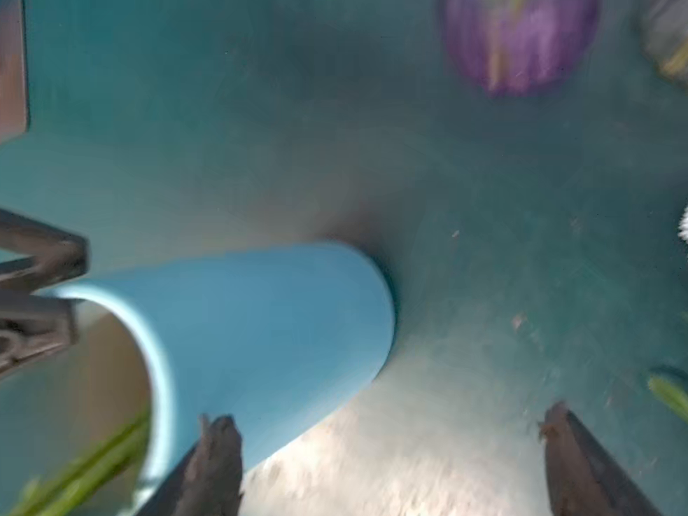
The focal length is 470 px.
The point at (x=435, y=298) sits 331 millimeters from the camera.
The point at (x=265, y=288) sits 201 millimeters from the camera.
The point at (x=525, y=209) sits 316 millimeters from the camera.
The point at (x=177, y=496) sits 88 millimeters from the camera.
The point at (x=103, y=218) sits 432 millimeters from the camera.
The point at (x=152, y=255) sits 411 millimeters from the camera.
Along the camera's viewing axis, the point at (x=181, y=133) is 412 millimeters out.
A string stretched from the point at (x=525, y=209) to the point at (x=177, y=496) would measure 283 millimeters.
